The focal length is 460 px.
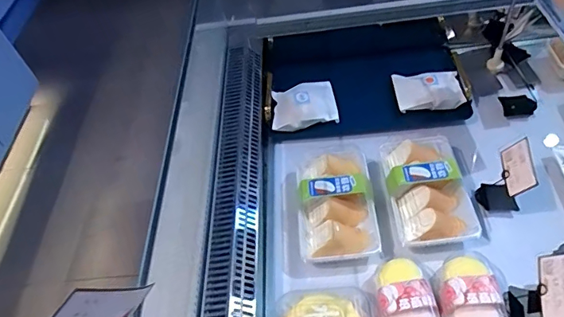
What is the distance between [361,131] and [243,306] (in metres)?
0.408

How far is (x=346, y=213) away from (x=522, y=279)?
283 millimetres

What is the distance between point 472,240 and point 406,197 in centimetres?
12.4

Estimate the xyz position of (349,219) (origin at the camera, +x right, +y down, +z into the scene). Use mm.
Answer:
(112, 100, 762)

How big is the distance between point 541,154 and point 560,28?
233 mm

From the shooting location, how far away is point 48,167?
6.159 ft

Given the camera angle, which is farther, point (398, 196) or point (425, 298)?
point (398, 196)

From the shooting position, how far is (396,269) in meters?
0.686

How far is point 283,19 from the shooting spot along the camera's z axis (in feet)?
3.272

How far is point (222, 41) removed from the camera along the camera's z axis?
39.93 inches

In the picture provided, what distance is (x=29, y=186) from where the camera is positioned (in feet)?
5.920

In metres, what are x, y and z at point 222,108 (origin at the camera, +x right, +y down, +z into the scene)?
(-0.111, -0.094, 0.879)

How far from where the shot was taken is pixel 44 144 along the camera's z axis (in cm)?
195.3

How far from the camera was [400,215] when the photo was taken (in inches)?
29.42

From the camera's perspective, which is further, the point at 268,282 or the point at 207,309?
the point at 268,282

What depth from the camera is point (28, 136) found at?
1.911 m

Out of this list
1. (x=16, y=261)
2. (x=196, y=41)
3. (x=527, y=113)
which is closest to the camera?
(x=527, y=113)

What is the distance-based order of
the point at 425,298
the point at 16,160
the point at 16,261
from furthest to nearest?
the point at 16,160 → the point at 16,261 → the point at 425,298

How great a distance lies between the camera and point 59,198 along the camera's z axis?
69.96 inches

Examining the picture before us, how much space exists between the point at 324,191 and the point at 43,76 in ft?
5.812

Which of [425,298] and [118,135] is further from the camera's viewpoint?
[118,135]

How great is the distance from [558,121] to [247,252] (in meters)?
0.611

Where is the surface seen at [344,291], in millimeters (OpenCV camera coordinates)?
(89, 190, 664)
